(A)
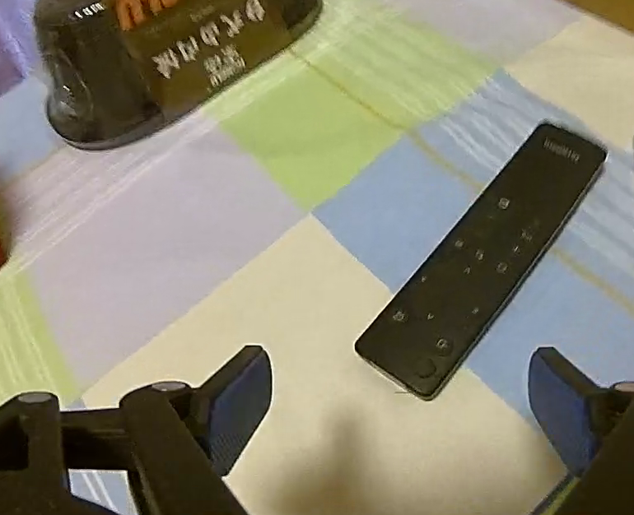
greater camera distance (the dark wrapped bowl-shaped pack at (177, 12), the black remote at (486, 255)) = dark wrapped bowl-shaped pack
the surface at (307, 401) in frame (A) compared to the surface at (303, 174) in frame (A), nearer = surface at (307, 401) in frame (A)
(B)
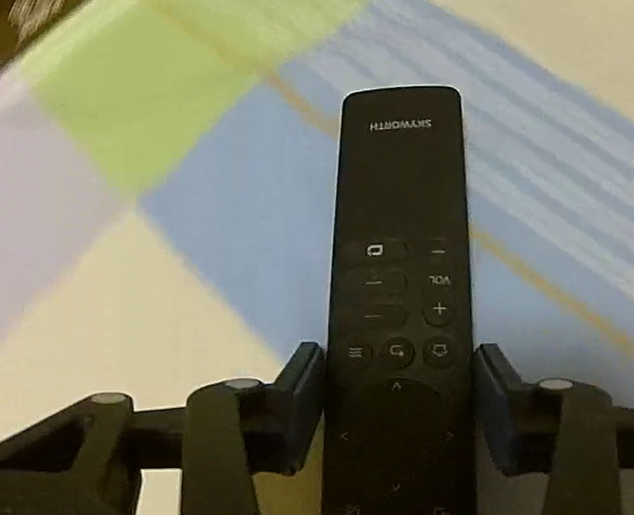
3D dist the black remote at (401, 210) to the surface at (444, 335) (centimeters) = 3.9
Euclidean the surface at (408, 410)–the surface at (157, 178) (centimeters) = 12.1
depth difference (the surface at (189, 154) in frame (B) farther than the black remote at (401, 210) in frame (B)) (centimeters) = 4.2
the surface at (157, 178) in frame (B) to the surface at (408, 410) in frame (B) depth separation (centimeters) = 6.5
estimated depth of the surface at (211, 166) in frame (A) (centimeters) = 33.8
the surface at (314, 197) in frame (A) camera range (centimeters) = 31.0
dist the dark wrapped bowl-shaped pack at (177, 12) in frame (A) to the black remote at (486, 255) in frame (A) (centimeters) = 22.6
